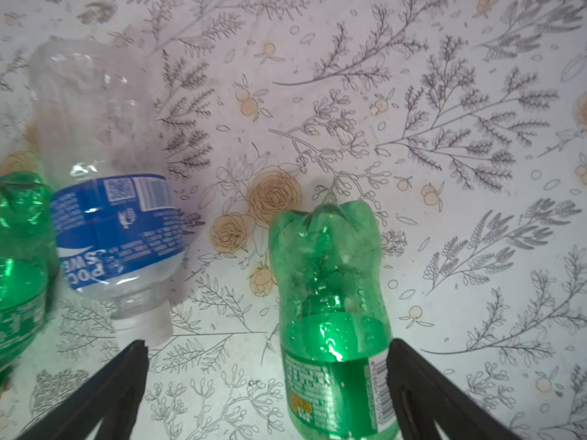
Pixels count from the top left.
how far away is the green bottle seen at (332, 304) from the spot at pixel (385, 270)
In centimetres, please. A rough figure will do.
7 cm
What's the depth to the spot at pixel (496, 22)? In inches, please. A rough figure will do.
7 in
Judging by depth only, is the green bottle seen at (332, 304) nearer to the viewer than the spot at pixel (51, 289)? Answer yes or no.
yes
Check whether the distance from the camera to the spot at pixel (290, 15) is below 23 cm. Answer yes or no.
yes
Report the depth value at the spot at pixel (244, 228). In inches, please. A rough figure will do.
7 in
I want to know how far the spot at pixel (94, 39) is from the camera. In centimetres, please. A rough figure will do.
17 cm
